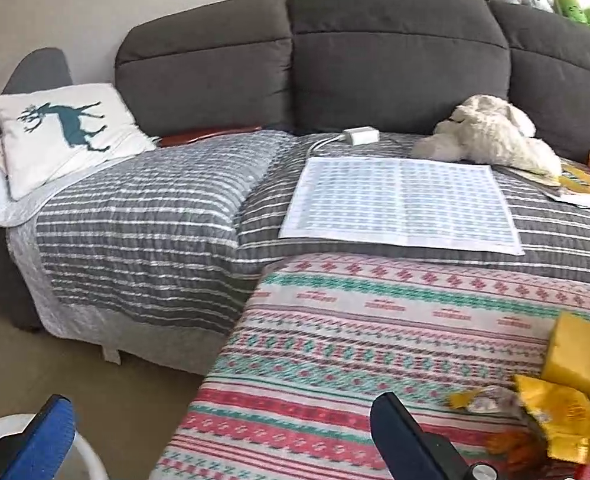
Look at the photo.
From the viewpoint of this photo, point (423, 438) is 3.1 inches away.
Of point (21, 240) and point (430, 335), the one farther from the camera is point (21, 240).
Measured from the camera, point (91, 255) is 21.2 inches away.
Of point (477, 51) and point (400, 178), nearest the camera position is point (400, 178).
